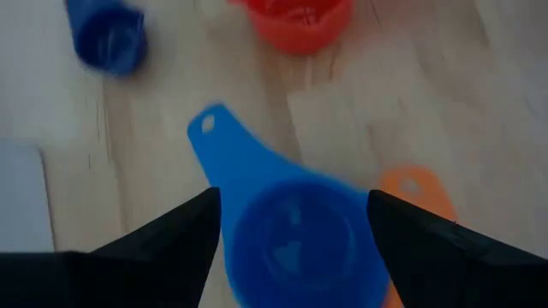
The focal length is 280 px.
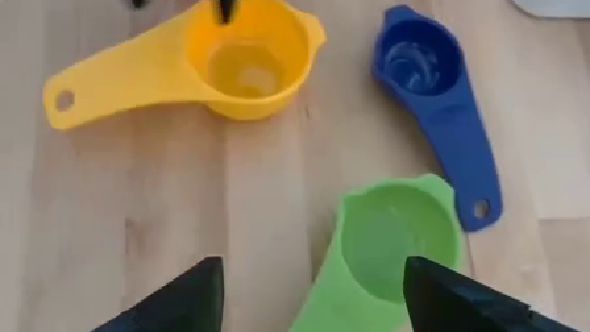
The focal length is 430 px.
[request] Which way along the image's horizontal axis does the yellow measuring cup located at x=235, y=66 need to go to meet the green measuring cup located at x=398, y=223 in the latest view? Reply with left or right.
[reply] right
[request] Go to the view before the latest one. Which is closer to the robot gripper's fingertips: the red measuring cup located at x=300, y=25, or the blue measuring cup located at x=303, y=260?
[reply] blue measuring cup
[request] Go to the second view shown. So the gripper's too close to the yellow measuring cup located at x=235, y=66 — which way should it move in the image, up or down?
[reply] down
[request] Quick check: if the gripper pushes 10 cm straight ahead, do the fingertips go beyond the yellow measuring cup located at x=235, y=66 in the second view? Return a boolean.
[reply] false
